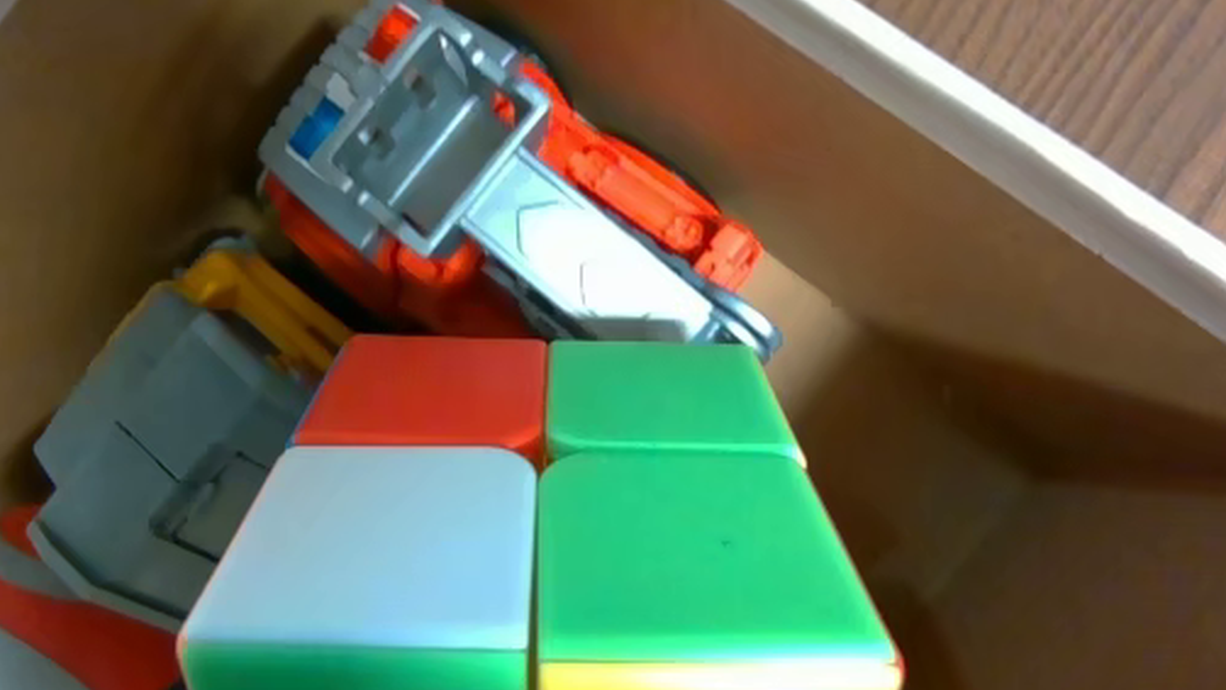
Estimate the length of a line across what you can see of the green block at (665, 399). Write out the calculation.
Actual size: about 2.4 cm
Opposite edges: (549, 399), (776, 399)
Size in pixels = 776 - 549 = 227 px
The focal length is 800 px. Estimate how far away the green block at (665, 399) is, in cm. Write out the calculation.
Depth = focal length * actual size / size in pixels = 800 * 2.4 / 227 = 8.5 cm
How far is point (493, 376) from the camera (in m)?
0.089
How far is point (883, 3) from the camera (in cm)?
18.2
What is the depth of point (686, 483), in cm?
7.4
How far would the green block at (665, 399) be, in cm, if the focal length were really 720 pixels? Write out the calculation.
Depth = focal length * actual size / size in pixels = 720 * 2.4 / 227 = 7.6 cm
